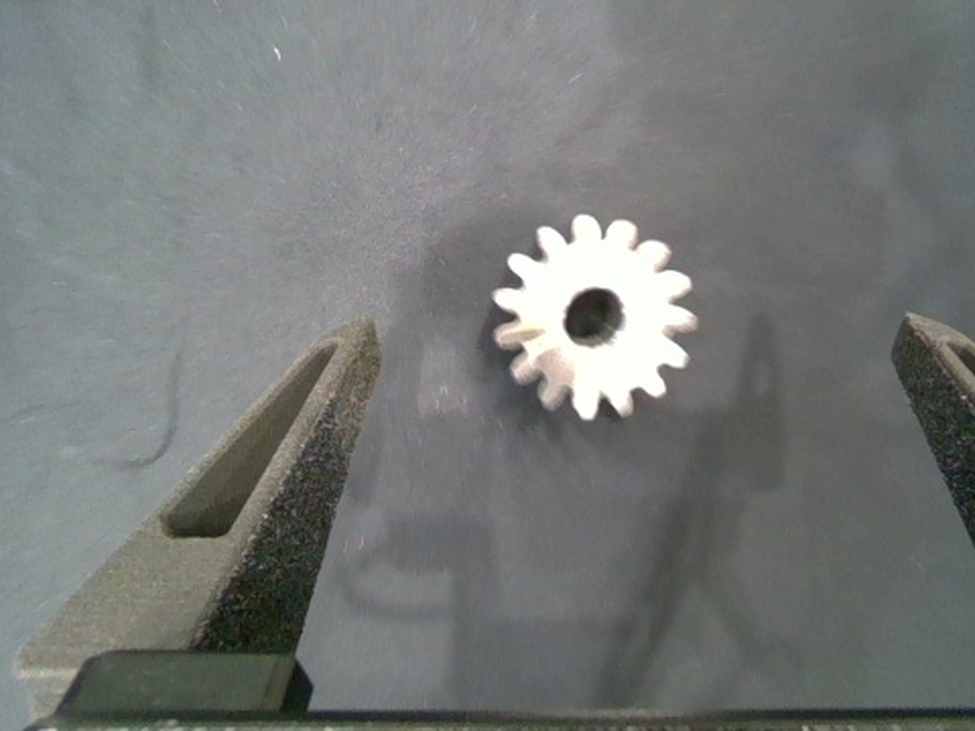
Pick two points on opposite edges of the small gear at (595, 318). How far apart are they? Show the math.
Physical size ≈ 4.8 cm
Edges: (595, 220), (595, 413)
Size in the image = 413 - 220 = 193 px
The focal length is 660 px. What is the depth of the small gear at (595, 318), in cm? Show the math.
Distance from the camera = focal length * physical size / size in the image = 660 * 4.8 / 193 = 16.4 cm
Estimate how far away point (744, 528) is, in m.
0.212
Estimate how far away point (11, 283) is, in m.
0.182
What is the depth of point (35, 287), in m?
0.182
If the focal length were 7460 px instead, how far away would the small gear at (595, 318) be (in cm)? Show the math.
Distance from the camera = focal length * physical size / size in the image = 7460 * 4.8 / 193 = 185.5 cm
